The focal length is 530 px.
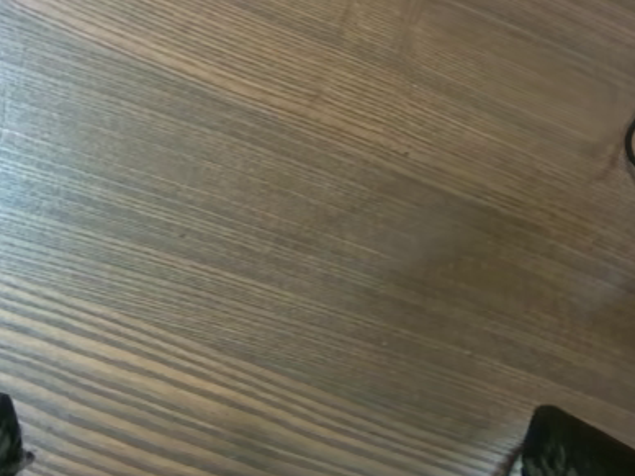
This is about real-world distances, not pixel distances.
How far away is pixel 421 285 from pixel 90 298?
167mm

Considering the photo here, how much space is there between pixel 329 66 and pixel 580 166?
0.519 feet

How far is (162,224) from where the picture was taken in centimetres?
25.4

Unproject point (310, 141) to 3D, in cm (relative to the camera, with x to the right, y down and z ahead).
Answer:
(-0.4, -5.0, 27.8)

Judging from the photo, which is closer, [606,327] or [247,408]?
[247,408]

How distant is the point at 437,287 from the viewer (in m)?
0.288

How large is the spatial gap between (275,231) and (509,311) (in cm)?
13.7

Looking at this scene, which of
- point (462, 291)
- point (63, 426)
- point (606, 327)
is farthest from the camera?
point (606, 327)

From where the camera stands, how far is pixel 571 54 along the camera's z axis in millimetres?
327

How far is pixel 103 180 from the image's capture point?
0.249m

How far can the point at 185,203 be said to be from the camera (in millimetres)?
258

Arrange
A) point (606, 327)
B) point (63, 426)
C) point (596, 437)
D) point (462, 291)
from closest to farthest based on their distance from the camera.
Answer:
point (596, 437) → point (63, 426) → point (462, 291) → point (606, 327)

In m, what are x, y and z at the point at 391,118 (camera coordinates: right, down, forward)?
(0.040, -0.065, 0.292)

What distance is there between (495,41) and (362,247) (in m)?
0.147

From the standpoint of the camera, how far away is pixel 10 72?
243mm

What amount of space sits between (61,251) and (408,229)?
0.573 feet

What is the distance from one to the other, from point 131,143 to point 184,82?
41 millimetres

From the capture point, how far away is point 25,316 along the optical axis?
233mm

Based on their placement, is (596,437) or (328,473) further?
(328,473)

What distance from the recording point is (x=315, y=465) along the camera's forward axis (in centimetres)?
26.1

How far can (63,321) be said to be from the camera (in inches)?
9.35

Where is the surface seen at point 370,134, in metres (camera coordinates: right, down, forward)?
(0.028, -0.055, 0.288)

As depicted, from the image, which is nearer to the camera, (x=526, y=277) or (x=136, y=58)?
(x=136, y=58)
